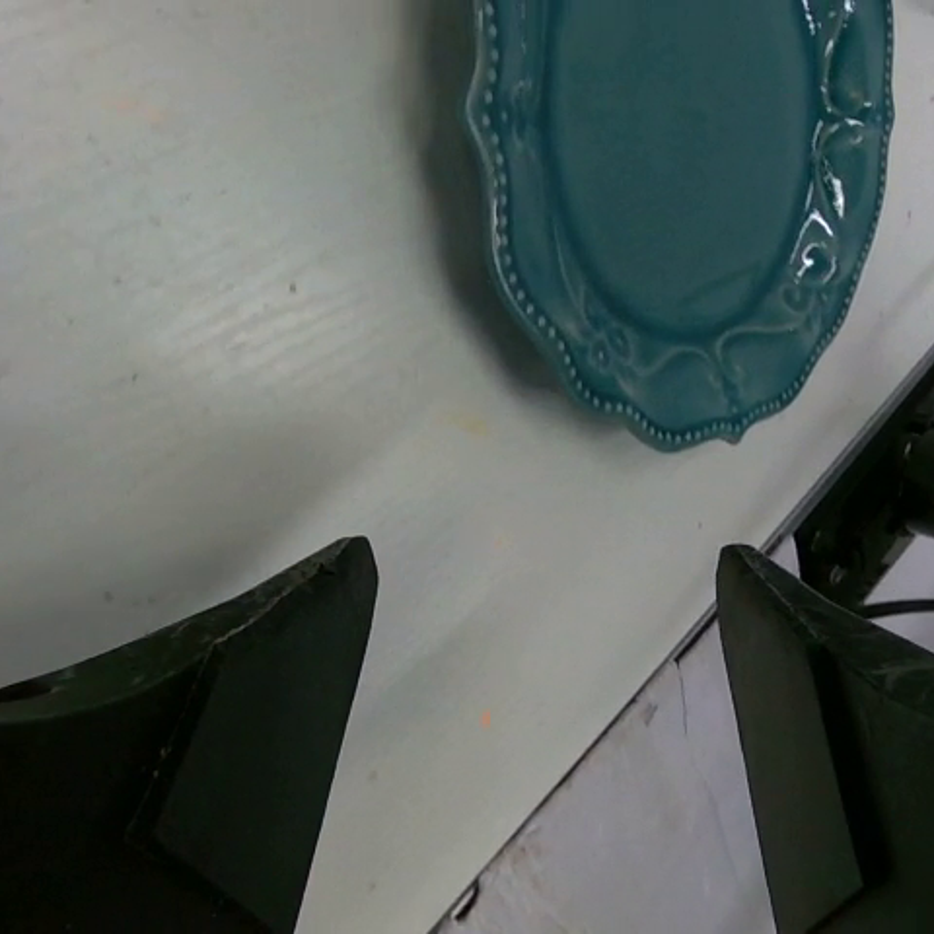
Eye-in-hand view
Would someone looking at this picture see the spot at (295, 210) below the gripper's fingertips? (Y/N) N
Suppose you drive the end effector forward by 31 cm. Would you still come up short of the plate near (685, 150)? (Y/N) N
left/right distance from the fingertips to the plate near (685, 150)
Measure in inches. right 1.6
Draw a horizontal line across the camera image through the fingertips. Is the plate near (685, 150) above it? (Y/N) Y
